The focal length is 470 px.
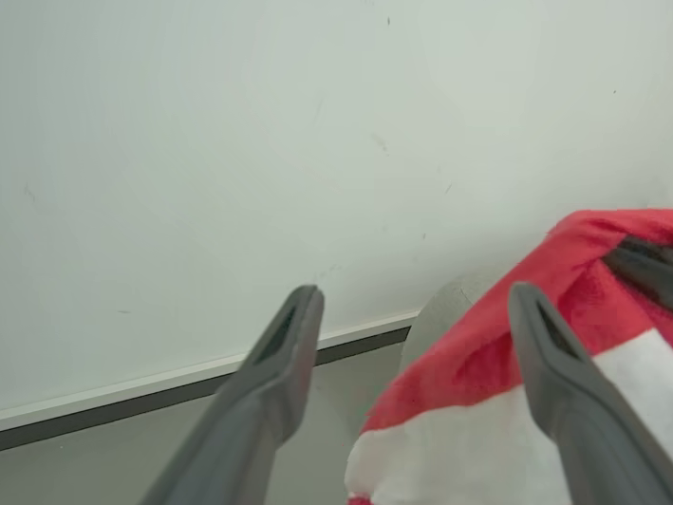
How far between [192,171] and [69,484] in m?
0.47

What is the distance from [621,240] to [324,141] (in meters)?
0.57

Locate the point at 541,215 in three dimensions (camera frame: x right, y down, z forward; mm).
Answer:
(456, -85, 981)

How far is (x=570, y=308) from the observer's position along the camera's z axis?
0.408 ft

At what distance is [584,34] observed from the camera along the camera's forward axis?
771 mm

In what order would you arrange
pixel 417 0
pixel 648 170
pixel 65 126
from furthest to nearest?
pixel 648 170 > pixel 417 0 > pixel 65 126

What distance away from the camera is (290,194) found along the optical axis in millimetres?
687

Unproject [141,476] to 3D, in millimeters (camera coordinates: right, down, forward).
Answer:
(-273, 318, 685)

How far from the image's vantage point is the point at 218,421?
0.08 metres

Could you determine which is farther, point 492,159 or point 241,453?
point 492,159

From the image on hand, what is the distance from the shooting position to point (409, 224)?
821 millimetres

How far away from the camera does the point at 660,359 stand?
112 mm

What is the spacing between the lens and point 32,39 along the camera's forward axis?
0.48 meters

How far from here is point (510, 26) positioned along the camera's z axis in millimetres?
700

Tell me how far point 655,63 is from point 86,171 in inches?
41.55

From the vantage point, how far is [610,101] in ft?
2.93

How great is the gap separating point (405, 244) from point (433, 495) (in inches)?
28.39

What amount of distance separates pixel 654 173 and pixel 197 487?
4.492 ft

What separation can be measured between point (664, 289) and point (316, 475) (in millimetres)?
696

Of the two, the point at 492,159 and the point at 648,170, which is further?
the point at 648,170

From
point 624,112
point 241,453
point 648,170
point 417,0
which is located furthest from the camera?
point 648,170

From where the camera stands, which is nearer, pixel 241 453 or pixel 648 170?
pixel 241 453

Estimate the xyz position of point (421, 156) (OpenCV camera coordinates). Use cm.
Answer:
(14.1, -15.9, 75.5)
